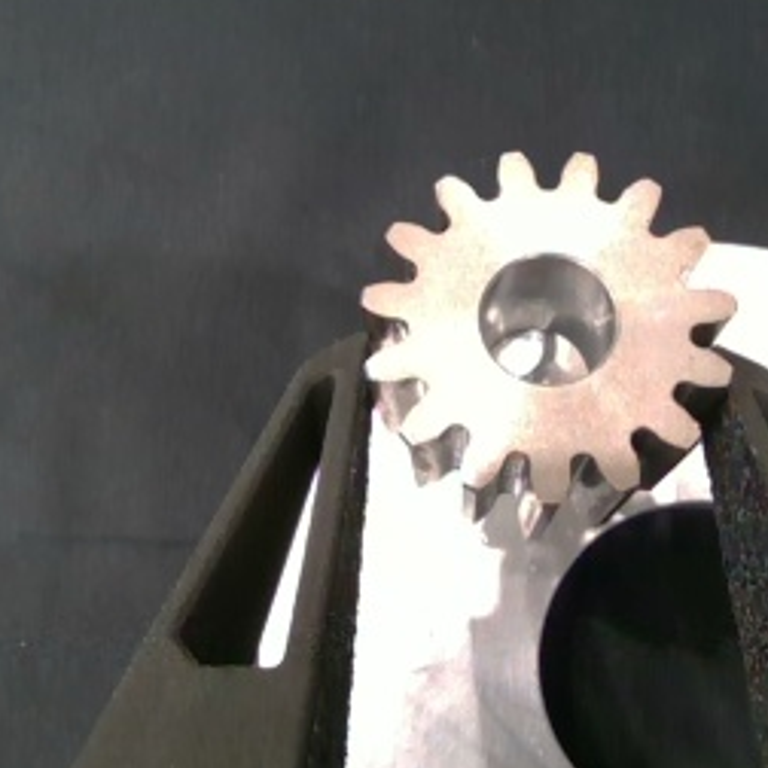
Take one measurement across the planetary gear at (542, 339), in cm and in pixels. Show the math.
Physical size ≈ 3.5 cm
Endpoints: (382, 404), (685, 283)
Apparent size = sqrt((685 - 382)^2 + (404 - 283)^2) = 326 px
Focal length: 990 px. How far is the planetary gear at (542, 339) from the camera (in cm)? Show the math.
Distance = focal length * physical size / apparent size = 990 * 3.5 / 326 = 10.6 cm
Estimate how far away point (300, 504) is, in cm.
9.9
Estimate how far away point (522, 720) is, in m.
0.150
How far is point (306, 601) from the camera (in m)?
0.080
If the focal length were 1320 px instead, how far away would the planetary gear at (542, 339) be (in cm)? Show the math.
Distance = focal length * physical size / apparent size = 1320 * 3.5 / 326 = 14.2 cm
